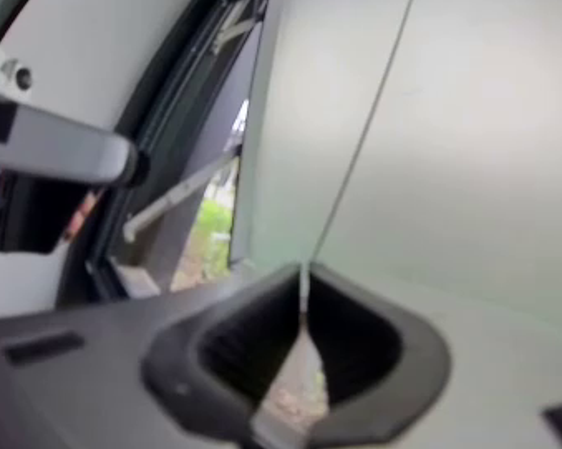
I want to know how far pixel (483, 299) is from the camera.
Answer: 333 mm
Could you work out the distance between pixel (143, 275) and pixel (290, 171)?
Answer: 380 mm
Not the pixel distance, the real one: how far is pixel (483, 299) from pixel (448, 282)?
Answer: 61 mm
If I'm looking through this camera, how far away is pixel (143, 275)?
Answer: 509 mm
Checking: how far is pixel (290, 171) from my camera right now?
Answer: 527 mm
How far away does pixel (448, 282) sit from the point where this was shot?
Answer: 364 mm
For this image, determine the depth of pixel (335, 24).
Answer: 389 mm
How far from the camera would you say pixel (466, 156) is?
Answer: 311 mm
